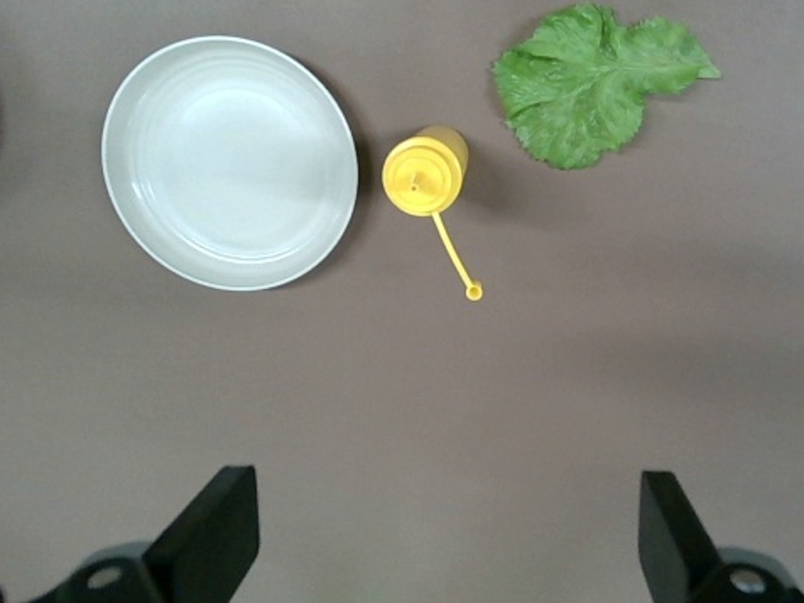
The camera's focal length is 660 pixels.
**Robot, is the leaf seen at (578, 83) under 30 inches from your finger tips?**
yes

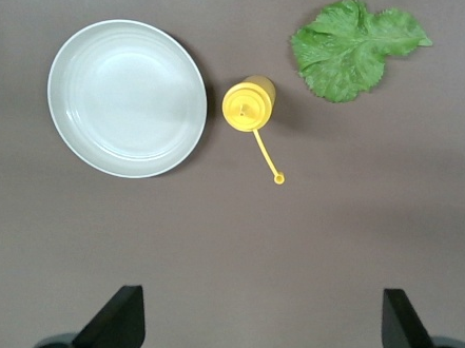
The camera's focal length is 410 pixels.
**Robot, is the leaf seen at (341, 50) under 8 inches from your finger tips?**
no

